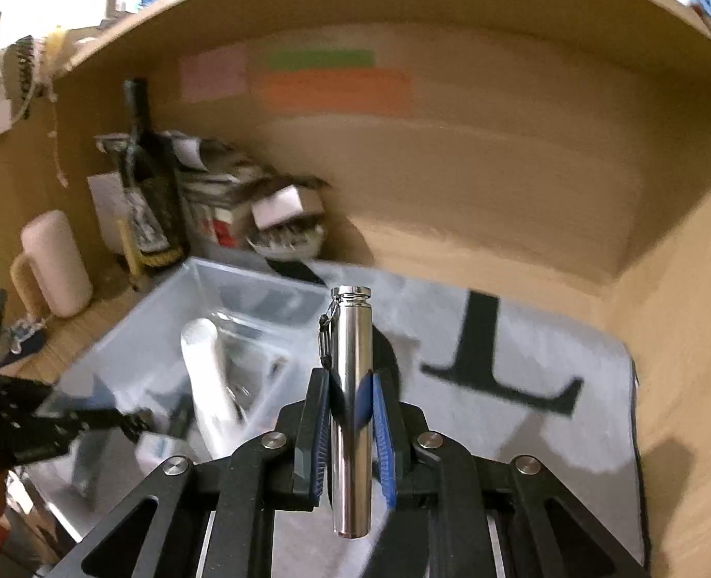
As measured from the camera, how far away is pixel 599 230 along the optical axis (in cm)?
31.9

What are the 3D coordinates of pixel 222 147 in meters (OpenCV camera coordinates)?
(-0.202, -0.219, 0.426)

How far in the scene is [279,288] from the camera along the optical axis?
0.895 feet

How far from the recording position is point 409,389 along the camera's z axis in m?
0.272

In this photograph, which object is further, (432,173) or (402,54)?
(432,173)

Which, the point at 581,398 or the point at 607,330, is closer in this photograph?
the point at 581,398

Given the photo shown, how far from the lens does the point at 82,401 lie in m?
0.180

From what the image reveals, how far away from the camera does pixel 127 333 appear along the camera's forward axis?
221 mm

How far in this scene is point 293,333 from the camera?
302mm

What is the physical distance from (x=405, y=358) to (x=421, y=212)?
0.668 feet

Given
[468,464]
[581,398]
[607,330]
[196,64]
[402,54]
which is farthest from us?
[196,64]

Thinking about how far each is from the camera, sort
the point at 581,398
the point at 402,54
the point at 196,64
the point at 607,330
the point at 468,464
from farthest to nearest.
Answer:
the point at 196,64 → the point at 607,330 → the point at 402,54 → the point at 581,398 → the point at 468,464

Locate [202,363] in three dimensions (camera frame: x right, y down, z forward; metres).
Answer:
(-0.129, 0.062, 0.241)

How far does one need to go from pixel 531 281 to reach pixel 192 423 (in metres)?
0.436

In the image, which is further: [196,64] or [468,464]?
[196,64]

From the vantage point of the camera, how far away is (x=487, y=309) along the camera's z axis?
1.163 ft

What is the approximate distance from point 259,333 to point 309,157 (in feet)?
0.840

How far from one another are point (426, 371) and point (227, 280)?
0.210 m

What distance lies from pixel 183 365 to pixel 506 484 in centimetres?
30.1

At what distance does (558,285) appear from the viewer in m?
0.382

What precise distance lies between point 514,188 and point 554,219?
0.067 metres

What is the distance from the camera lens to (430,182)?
383mm

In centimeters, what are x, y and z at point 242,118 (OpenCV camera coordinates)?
(-17.0, -26.1, 41.5)
